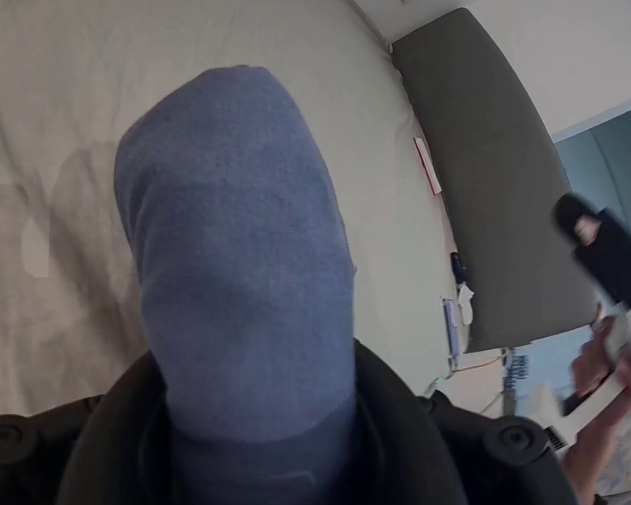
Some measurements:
Q1. Depth to the surface at (80, 50), please. Report lengths in millimeters.
A1. 119 mm.

Q2. What's the difference between how far the surface at (459, 186) is and how far the surface at (255, 34) is from the camera in millimeters?
A2. 759 mm.

Q3. Which sits closer to the camera, the surface at (50, 330) or the surface at (108, 33), in this frame?
A3. The surface at (50, 330).

